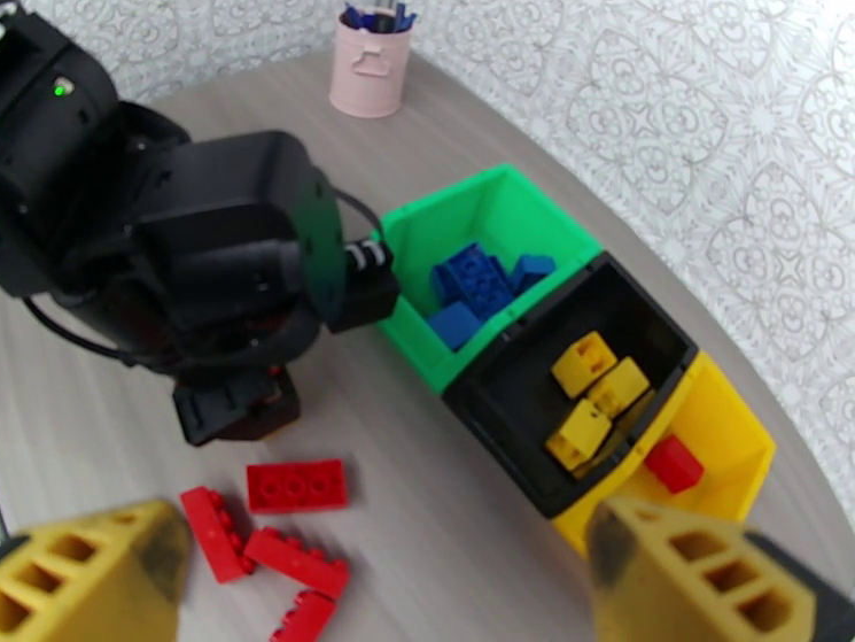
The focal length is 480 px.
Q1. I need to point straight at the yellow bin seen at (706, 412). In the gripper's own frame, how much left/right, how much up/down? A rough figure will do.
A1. right 10 in, down 6 in

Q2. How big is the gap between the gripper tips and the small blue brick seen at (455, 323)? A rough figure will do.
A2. about 11 in

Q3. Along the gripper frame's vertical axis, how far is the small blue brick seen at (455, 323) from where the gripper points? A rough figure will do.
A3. down 4 in

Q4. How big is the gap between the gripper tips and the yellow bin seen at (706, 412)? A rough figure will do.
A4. about 14 in

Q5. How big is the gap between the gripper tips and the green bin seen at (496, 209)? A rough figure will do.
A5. about 15 in

